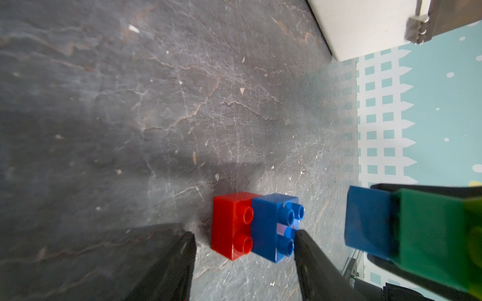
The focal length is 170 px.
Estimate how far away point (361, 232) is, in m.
0.092
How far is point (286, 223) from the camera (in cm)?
9.8
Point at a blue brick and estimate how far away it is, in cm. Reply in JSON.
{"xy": [278, 210], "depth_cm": 9.9}
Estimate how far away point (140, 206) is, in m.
0.079
